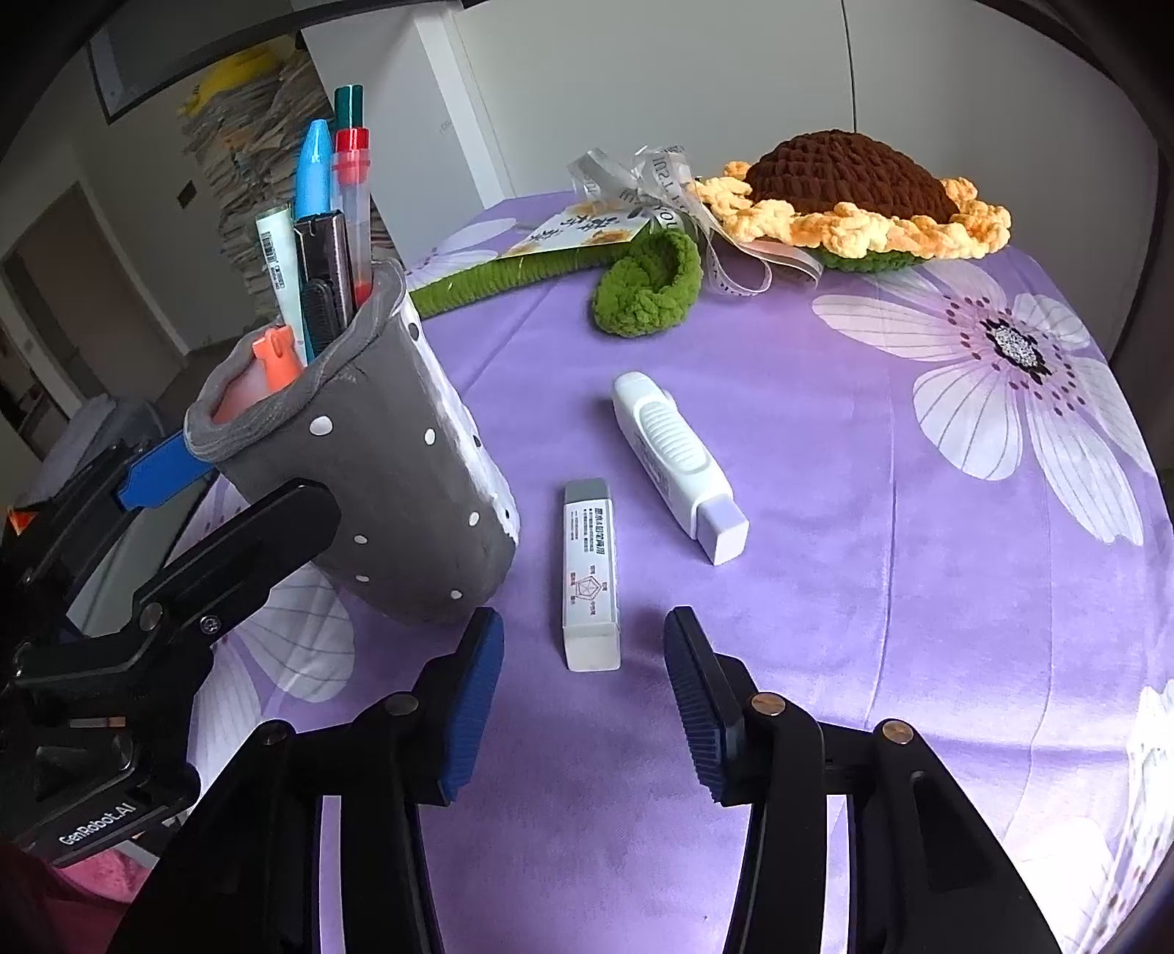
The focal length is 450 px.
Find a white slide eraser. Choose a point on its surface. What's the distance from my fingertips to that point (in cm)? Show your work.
Where the fingertips would meet: pixel (587, 625), depth ~ 12.9 cm
White slide eraser: pixel (588, 531), depth ~ 14.2 cm
Forward = object depth - fingertip depth = 14.2 - 12.9 = 1.3 cm
Right of the fingertips ~ 0.0 cm
Down from the fingertips ~ -2.7 cm
Total distance = sqrt(forward**2 + right**2 + down**2) = sqrt(1.3**2 + 0.0**2 + (-2.7)**2) = 3.0 cm
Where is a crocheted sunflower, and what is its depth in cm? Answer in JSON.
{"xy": [845, 197], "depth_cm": 16.0}
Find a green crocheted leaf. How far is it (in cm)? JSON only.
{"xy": [646, 293], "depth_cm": 18.4}
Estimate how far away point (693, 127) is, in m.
0.433
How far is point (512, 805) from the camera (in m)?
0.108
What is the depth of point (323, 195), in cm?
7.2
